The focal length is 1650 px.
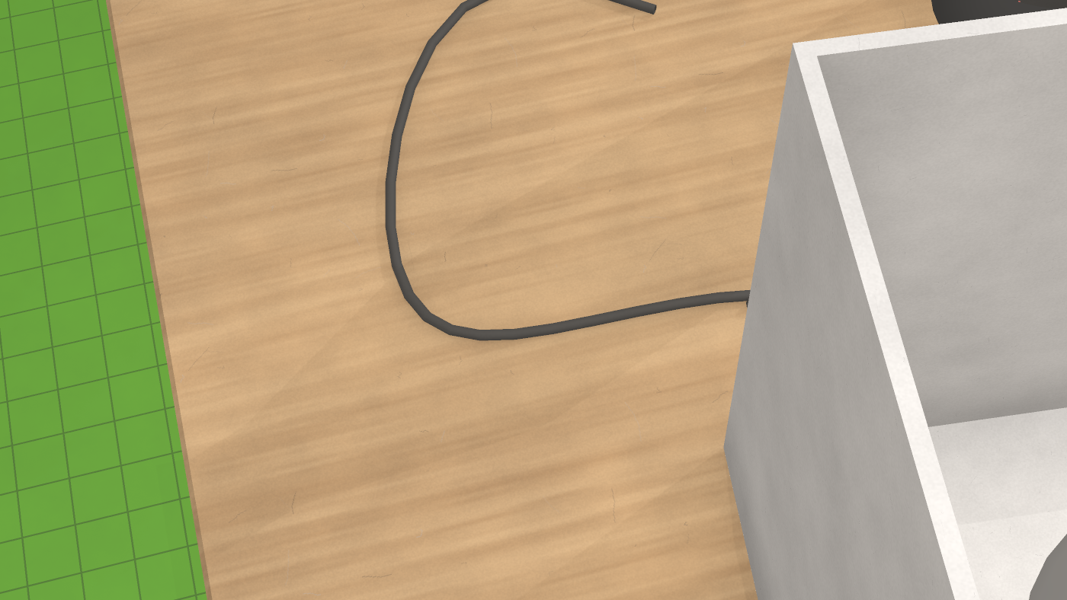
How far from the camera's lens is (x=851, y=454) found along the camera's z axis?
1.277 ft

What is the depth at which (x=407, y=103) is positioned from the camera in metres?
0.658

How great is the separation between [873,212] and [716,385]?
0.153 metres

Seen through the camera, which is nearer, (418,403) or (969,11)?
(418,403)

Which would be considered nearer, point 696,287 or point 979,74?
point 979,74

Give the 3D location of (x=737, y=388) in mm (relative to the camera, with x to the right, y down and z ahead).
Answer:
(66, 29, 535)

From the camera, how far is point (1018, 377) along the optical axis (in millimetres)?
556

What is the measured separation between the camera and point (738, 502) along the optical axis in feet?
1.849

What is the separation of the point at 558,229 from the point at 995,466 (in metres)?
0.183

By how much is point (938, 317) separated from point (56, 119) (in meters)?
1.167

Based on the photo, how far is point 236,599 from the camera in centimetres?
55.6

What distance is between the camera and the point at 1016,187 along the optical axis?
0.453m

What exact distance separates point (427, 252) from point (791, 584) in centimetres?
20.8

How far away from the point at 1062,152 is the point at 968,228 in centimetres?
3.8

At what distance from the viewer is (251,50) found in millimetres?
679

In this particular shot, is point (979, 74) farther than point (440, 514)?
No

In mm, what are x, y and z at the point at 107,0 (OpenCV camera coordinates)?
(-180, -127, 696)

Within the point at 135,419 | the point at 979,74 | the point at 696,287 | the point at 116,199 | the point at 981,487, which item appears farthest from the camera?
the point at 116,199

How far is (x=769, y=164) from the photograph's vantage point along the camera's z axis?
2.109 feet

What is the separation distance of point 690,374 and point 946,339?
0.104 m

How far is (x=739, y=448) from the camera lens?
1.794ft

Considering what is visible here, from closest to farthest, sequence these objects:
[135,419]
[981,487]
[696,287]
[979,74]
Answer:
1. [979,74]
2. [981,487]
3. [696,287]
4. [135,419]

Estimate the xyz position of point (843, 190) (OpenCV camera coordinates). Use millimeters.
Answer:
(70, -25, 370)
